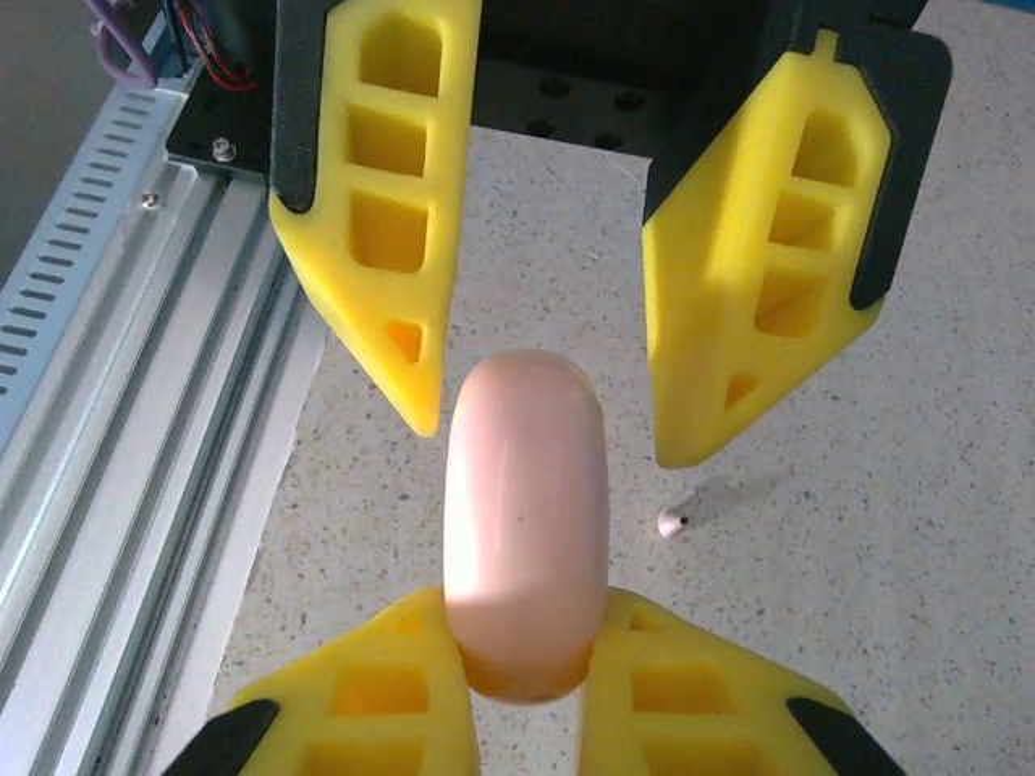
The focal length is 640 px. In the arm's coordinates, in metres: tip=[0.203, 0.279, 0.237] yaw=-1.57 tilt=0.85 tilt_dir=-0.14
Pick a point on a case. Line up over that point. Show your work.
Case: at (521, 510)
Spot straight below the gripper: (529, 629)
Offset right in the image ≈ -0.004 m
Offset up in the image ≈ 0.012 m
Image right, in the arm's axes = (cos(yaw), sin(yaw)) = (cos(-1.57), sin(-1.57)) = (0.001, -1.000)
Image up, in the arm's axes = (-sin(yaw), cos(yaw)) = (1.000, 0.001)
Move = offset right · image right + offset up · image up = -0.004 · (0.001, -1.000) + 0.012 · (1.000, 0.001) = (0.012, 0.004) m
Target = tip + move = (0.203, 0.279) + (0.012, 0.004) = (0.215, 0.283) m
Length of the move = √(0.012² + 0.004²) = 0.013 m
Lined up to begin with (within 0.02 m)? 0.013 < 0.02, so yes
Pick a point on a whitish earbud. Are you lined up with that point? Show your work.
Whitish earbud: at (678, 521)
Spot straight below the gripper: (529, 629)
Offset right in the image ≈ 0.110 m
Offset up in the image ≈ 0.056 m
Image right, in the arm's axes = (cos(yaw), sin(yaw)) = (cos(-1.57), sin(-1.57)) = (0.001, -1.000)
Image up, in the arm's axes = (-sin(yaw), cos(yaw)) = (1.000, 0.001)
Move = offset right · image right + offset up · image up = 0.110 · (0.001, -1.000) + 0.056 · (1.000, 0.001) = (0.056, -0.110) m
Target = tip + move = (0.203, 0.279) + (0.056, -0.110) = (0.259, 0.169) m
Length of the move = √(0.056² + (-0.110)²) = 0.123 m
Lined up (within 0.02 m)? 0.123 ≥ 0.02, so no
